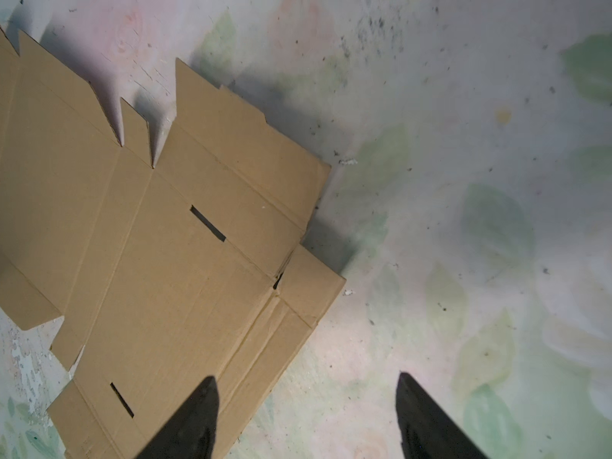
Question: Using depth, how far is the spot at pixel <387, 84> from the spot at pixel <114, 185> in mm? No need to be exact. Digits only.
Answer: 237

Question: In this image, which is closer: the spot at pixel <454, 355> or the spot at pixel <194, 244>?
Answer: spot at pixel <454, 355>

Question: What is the distance between the camera and the spot at pixel <219, 78> in mm? No need to be exact. Digits only.
Answer: 190

Question: I'd like to know which is nearer the camera: the spot at pixel <183, 113> or the spot at pixel <387, 84>.
Answer: spot at pixel <387, 84>

Question: From the camera, how far is the spot at pixel <114, 185> in mm? No need to be exact. Digits only.
Answer: 233

Question: the depth at the spot at pixel <15, 177> in mm? No need to be exact. Digits only.
Answer: 282

